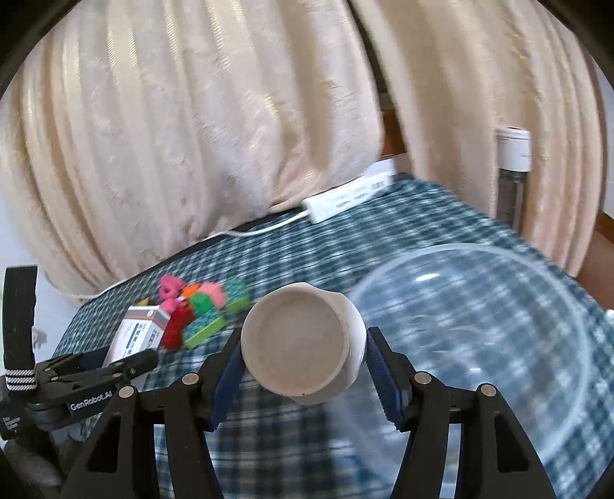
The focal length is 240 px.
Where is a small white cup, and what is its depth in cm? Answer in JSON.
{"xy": [301, 344], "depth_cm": 10.3}
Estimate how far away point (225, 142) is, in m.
0.354
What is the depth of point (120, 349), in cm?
16.4
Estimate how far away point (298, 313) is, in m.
0.108
